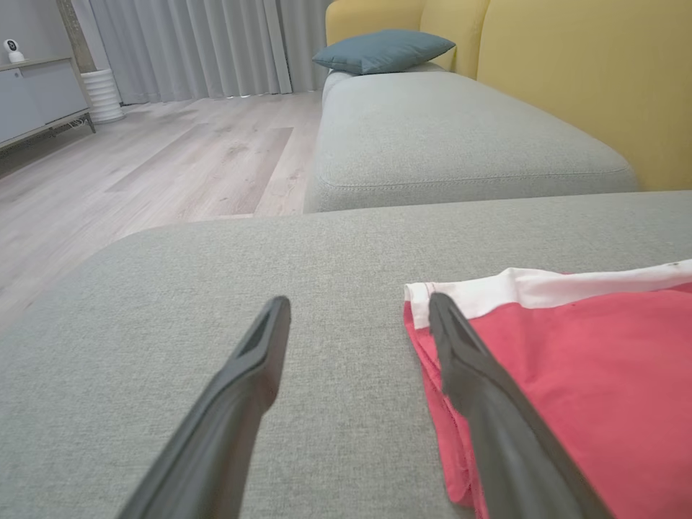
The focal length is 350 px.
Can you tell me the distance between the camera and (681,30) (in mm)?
507

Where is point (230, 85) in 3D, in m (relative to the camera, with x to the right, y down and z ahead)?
(-1.097, -1.655, 3.426)

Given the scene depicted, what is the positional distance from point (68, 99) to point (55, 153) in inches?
17.83

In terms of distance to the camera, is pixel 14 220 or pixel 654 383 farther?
pixel 14 220

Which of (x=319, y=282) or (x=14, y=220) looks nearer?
(x=319, y=282)

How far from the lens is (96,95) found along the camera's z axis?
270.4 cm

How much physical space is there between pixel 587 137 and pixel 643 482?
2.390ft

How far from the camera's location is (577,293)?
210mm

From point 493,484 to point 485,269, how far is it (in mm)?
224

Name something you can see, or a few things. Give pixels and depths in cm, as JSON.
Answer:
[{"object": "blue pillow", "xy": [380, 50], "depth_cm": 148.2}, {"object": "wooden floor", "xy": [114, 166], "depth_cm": 187.2}, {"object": "yellow backrest", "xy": [654, 86], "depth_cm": 56.3}, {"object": "shorts", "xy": [618, 375], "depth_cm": 15.3}]

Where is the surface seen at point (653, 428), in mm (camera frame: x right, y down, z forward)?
(121, 66, 126)

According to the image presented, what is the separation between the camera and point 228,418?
0.066m

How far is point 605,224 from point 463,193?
255 mm

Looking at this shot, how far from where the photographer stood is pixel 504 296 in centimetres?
21.1

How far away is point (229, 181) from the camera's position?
1567 mm

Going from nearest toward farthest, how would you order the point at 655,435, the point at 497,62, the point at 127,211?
the point at 655,435, the point at 497,62, the point at 127,211

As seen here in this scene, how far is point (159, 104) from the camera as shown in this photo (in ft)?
11.152

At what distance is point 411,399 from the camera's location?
0.183 meters
